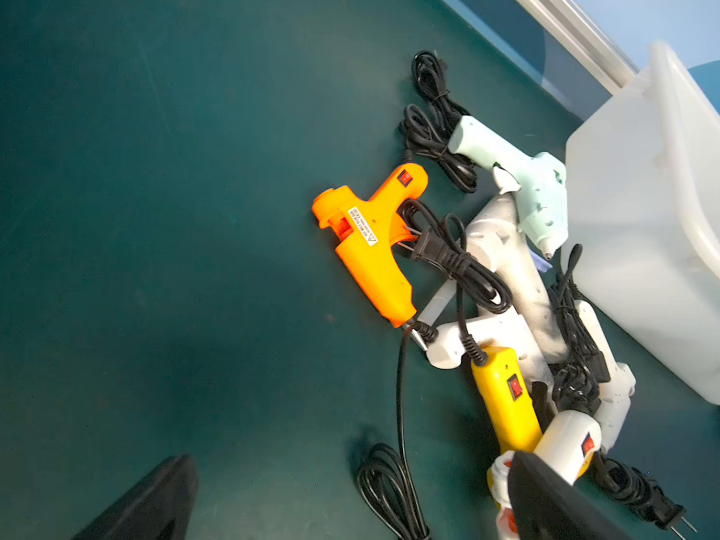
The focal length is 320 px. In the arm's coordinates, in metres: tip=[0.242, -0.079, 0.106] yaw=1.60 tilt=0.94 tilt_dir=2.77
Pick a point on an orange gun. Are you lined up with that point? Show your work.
Orange gun: pixel (367, 223)
Spot straight below the gripper: (275, 428)
Gap right in the picture ≈ 0.044 m
Gap up in the picture ≈ 0.114 m
Picture right, in the arm's axes = (cos(yaw), sin(yaw)) = (cos(1.60), sin(1.60)) = (-0.029, 1.000)
Picture up, in the arm's axes = (-sin(yaw), cos(yaw)) = (-1.000, -0.029)
Move = gap right · picture right + gap up · picture up = 0.044 · (-0.029, 1.000) + 0.114 · (-1.000, -0.029) = (-0.115, 0.041) m
Target = tip + move = (0.242, -0.079) + (-0.115, 0.041) = (0.127, -0.038) m
Length of the move = √((-0.115)² + 0.041²) = 0.122 m
Lined up (within 0.02 m)? 0.122 ≥ 0.02, so no
